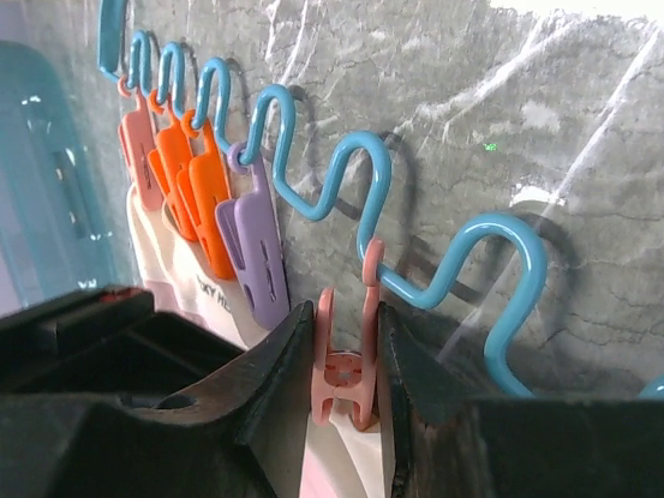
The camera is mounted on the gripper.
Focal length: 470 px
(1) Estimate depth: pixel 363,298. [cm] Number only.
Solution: 16.1
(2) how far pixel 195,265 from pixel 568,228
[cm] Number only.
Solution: 20.9
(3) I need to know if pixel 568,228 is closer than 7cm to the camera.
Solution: no
